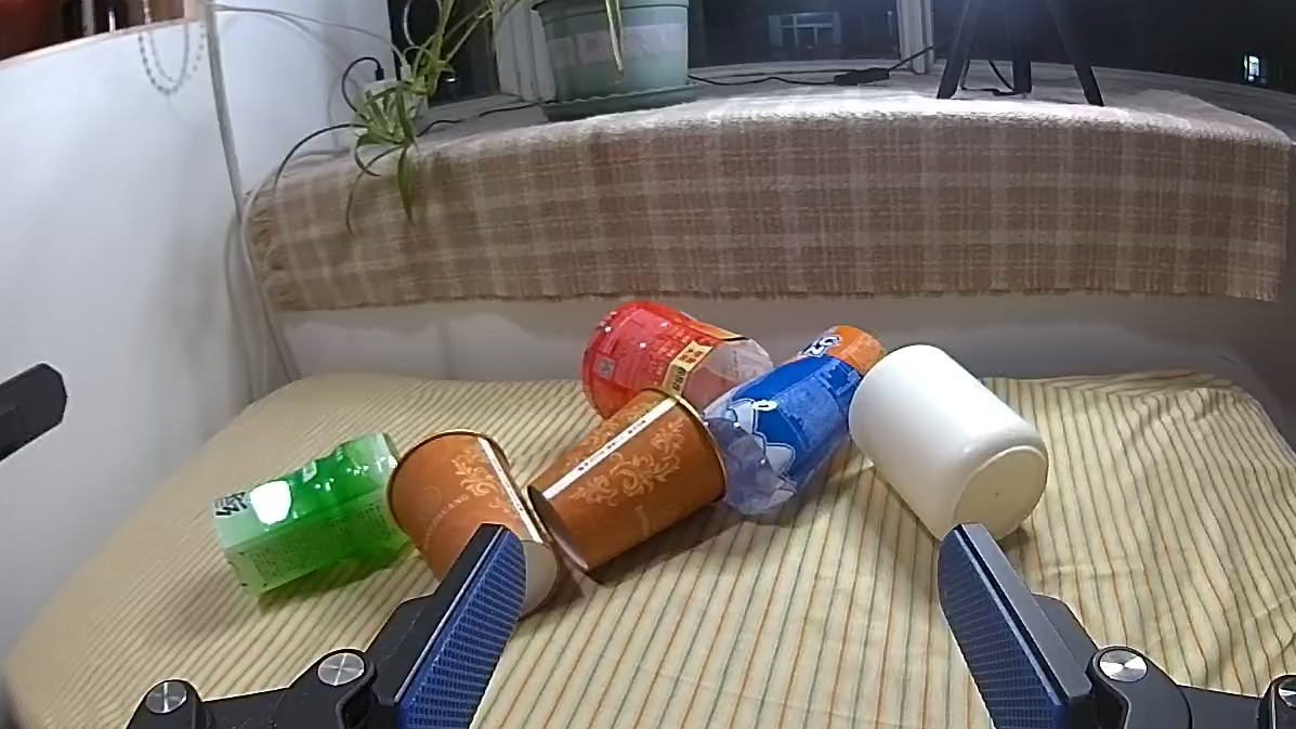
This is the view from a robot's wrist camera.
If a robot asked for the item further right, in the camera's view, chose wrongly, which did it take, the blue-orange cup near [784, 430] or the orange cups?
the orange cups
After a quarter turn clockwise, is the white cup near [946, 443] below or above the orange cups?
below
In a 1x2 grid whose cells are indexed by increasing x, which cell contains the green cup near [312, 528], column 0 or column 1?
column 0
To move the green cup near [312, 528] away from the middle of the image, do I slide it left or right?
left
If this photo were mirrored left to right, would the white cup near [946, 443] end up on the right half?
no
